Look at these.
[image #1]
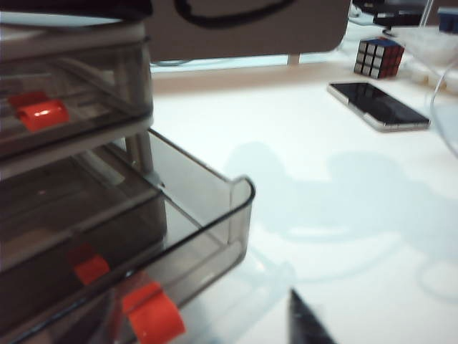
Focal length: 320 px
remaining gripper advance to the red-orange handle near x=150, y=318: 0.012 metres
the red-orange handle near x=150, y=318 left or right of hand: left
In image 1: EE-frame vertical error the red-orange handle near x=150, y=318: 0.023 metres down
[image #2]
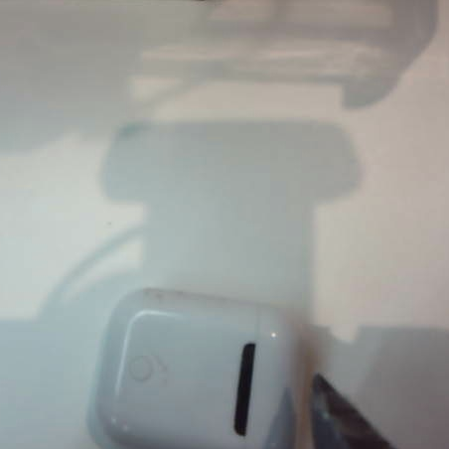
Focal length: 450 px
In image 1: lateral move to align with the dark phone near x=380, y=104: 0.210 metres to the right
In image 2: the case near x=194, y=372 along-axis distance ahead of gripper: 0.015 metres
